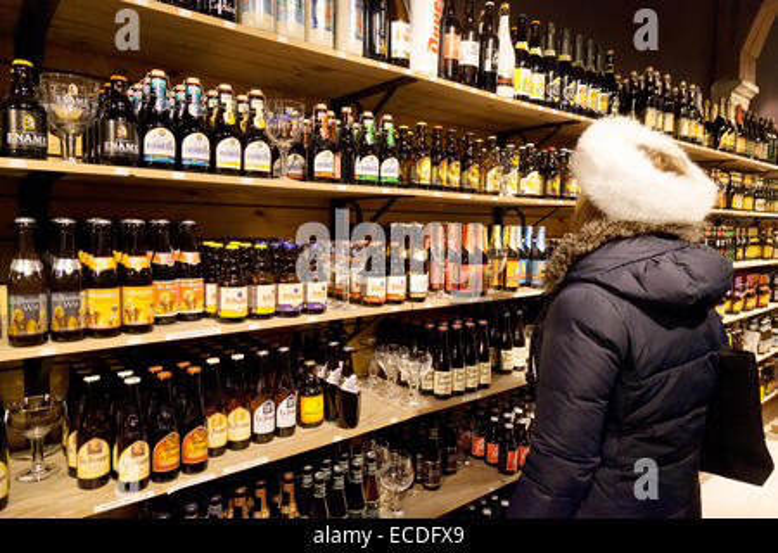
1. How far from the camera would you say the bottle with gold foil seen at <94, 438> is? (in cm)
116.0
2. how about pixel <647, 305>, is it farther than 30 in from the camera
Yes.
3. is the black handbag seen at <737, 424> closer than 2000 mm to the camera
Yes.
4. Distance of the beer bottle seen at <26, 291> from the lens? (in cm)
106.8
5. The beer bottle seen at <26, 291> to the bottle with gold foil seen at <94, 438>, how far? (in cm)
32.3
